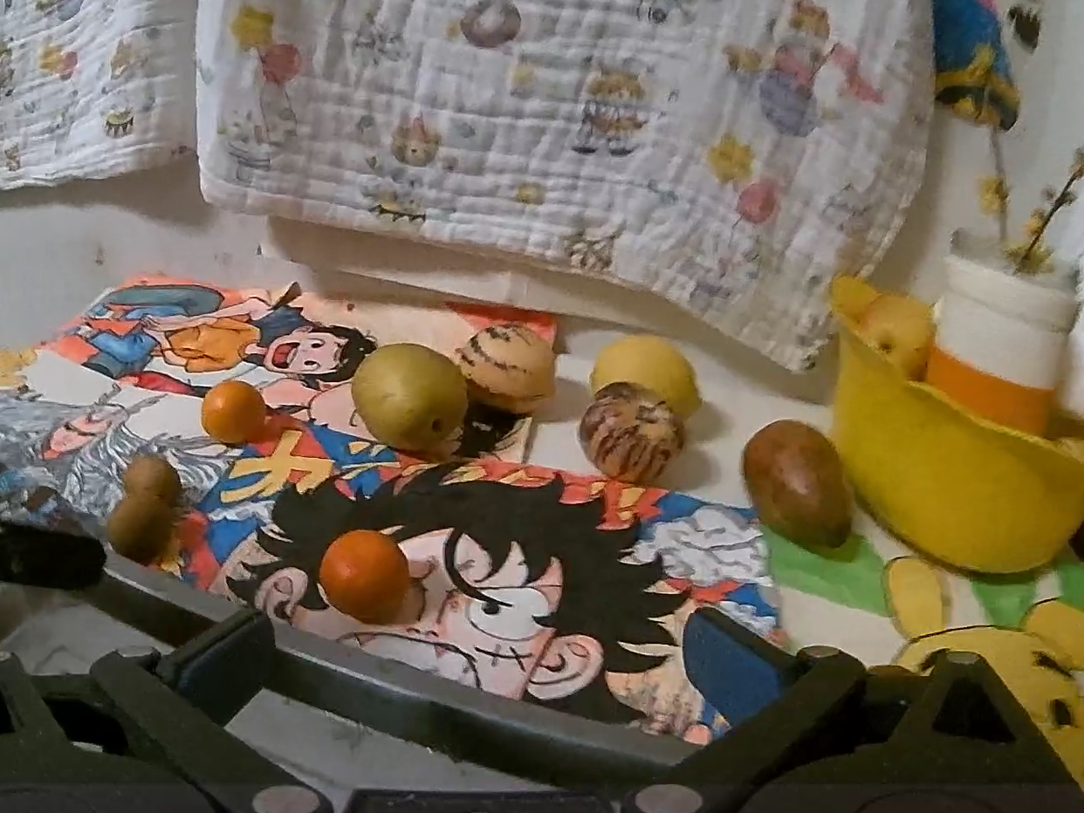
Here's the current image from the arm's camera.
For my lab report, what is the width of the small orange at (367, 578) in m?
0.034
Depth-wise, which is further back, the yellow fruit at (648, 362) or the white jar?
yellow fruit
